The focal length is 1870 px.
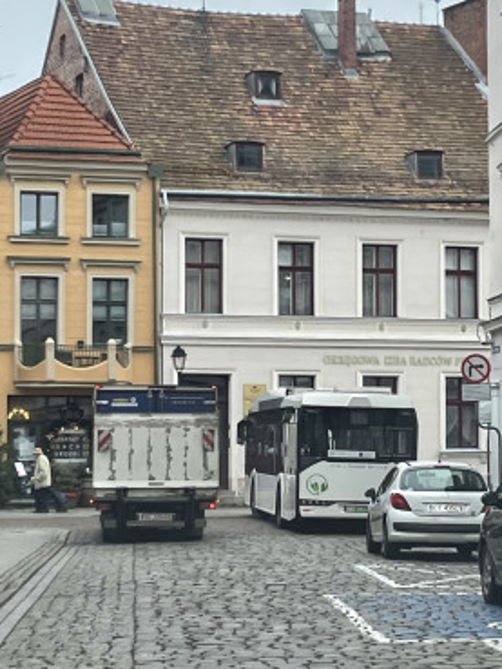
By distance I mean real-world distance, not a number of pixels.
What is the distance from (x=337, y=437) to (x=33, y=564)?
11111mm

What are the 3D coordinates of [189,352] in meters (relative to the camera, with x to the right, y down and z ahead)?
(-1.80, 0.53, 54.99)

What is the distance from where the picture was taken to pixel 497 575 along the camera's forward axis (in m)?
17.9

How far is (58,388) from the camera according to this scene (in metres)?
53.2

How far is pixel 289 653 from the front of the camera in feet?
46.1

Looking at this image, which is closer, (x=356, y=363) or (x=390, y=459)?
(x=390, y=459)

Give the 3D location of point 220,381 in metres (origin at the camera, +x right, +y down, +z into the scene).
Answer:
(-0.91, 1.39, 55.48)

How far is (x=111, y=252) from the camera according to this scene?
54277 millimetres

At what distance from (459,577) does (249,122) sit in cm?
3683

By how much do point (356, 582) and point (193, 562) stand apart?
498 centimetres

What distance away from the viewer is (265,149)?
57.3m

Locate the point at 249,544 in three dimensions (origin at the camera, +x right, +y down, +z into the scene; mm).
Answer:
(-29, 3508, 31326)

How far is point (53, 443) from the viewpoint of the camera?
53067mm

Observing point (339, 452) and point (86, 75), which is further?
point (86, 75)

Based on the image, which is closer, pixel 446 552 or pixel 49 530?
pixel 446 552

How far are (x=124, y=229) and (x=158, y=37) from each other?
28.8 feet

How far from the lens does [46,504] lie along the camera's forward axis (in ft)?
157

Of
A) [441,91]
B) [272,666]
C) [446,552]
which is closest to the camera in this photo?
[272,666]

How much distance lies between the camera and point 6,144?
178 ft

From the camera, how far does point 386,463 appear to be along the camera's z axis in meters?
36.5

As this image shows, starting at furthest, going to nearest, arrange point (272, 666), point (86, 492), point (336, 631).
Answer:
1. point (86, 492)
2. point (336, 631)
3. point (272, 666)

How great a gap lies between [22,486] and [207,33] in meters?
18.5

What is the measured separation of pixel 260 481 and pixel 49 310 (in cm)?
1399
